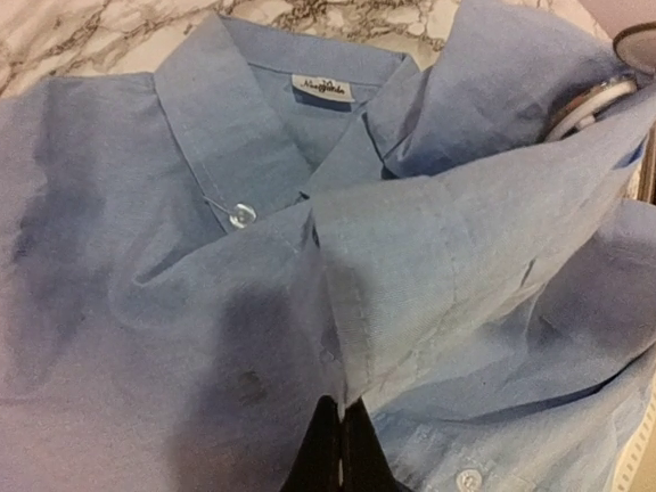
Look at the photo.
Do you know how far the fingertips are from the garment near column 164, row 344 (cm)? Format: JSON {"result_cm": 7.4}
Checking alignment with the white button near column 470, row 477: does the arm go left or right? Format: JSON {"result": "right"}
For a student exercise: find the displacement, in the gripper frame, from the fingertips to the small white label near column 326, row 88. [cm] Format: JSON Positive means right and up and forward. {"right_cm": -0.8, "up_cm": 6.3, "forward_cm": 14.9}
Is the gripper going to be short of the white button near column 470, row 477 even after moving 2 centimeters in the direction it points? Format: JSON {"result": false}
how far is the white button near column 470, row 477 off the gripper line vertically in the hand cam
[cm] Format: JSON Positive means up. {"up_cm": -6.6}
